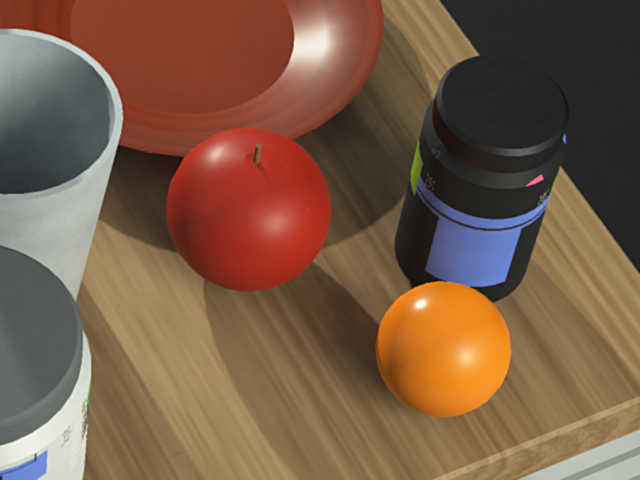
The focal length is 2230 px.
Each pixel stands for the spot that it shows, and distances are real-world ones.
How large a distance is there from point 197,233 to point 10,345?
0.189 metres

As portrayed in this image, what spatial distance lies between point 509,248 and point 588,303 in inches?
2.54

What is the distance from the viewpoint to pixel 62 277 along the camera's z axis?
91.5 centimetres

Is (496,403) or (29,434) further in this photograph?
(496,403)

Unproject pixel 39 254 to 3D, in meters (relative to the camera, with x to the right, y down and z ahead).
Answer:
(-0.112, 0.006, 0.887)

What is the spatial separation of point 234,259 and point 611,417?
17.9 cm

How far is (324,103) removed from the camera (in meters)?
1.027

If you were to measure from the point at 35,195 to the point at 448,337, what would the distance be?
18.0 centimetres

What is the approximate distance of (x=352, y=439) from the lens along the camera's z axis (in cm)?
93.7

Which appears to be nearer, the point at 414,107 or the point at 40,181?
the point at 40,181

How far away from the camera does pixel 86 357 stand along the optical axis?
2.571ft

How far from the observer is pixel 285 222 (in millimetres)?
934

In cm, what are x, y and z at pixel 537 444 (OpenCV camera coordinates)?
(9.3, 8.7, 95.1)

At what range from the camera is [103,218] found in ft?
3.259

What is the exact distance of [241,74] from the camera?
1.051 m

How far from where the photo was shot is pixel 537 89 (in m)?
0.926

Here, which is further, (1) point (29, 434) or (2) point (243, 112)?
(2) point (243, 112)
